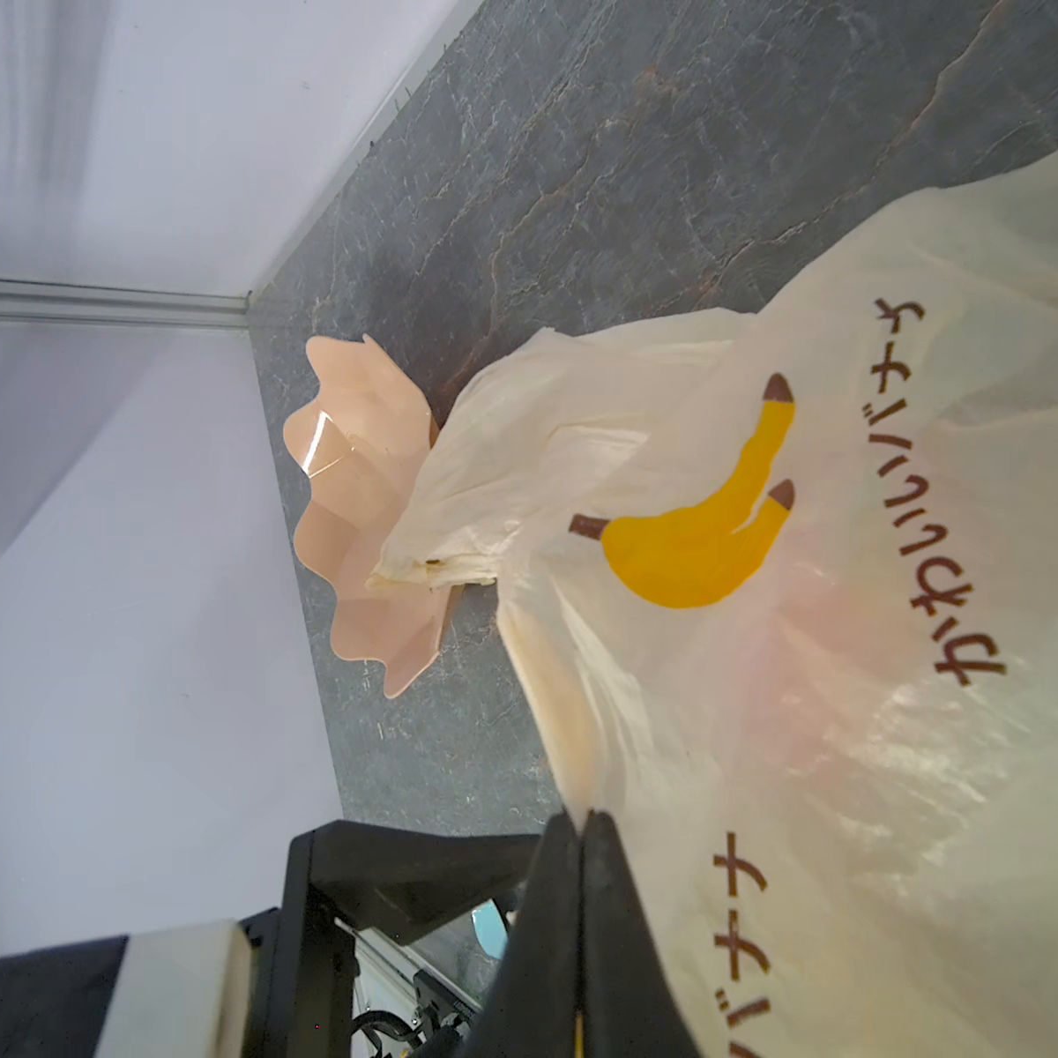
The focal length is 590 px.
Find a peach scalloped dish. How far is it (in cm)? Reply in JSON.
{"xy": [362, 512], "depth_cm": 52.5}
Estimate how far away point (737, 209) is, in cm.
26.4
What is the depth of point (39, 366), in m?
0.645
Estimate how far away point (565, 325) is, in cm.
34.8
